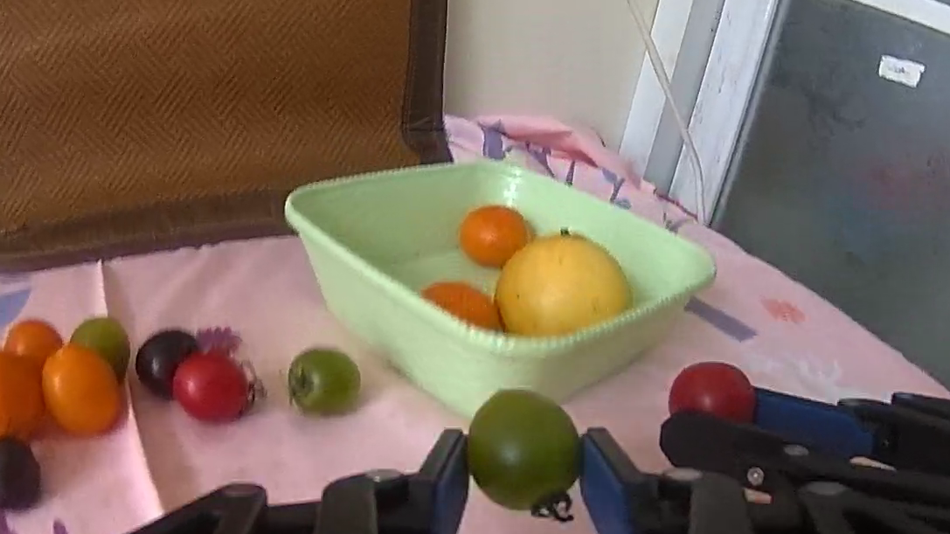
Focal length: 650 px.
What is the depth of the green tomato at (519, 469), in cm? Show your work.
Real size ≈ 2.7 cm
Edge pixels: (511, 510), (536, 394)
Size in the image = √((536 - 511)² + (510 - 394)²) = 119 px
Distance = focal length · real size / size in the image = 650 · 2.7 / 119 = 14.7 cm
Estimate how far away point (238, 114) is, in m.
0.423
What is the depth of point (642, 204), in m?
0.572
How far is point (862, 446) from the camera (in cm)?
19.1
